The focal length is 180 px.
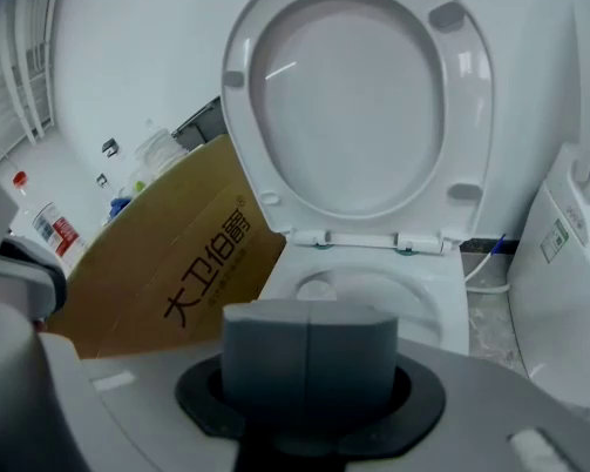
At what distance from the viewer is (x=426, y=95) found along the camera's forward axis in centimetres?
13.1

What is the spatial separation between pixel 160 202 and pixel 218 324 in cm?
33.7

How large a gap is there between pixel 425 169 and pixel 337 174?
121mm

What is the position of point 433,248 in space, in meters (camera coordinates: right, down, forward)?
(0.216, 0.018, 0.229)

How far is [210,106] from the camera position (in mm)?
401

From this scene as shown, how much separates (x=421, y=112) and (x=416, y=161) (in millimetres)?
60

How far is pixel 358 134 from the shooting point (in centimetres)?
20.0

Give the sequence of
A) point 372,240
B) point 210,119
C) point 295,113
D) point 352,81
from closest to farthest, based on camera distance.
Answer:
point 352,81, point 295,113, point 372,240, point 210,119

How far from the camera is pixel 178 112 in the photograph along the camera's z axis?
57.3cm

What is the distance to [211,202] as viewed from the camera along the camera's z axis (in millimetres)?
435

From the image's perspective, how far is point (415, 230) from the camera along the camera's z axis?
236 millimetres

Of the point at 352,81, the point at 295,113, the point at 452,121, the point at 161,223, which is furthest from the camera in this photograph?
the point at 161,223

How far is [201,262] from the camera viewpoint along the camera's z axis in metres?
0.411

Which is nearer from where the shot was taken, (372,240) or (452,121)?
(452,121)

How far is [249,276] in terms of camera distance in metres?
0.540

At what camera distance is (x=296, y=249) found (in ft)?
1.270

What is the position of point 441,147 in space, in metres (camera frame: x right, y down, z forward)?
(0.159, -0.100, 0.146)

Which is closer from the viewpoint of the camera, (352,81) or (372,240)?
(352,81)

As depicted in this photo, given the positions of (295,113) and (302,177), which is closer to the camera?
(295,113)

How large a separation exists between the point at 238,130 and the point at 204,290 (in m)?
0.368

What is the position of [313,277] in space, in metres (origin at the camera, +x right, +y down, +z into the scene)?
(0.038, 0.086, 0.354)

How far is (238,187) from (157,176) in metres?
0.218

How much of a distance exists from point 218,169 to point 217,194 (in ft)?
0.217
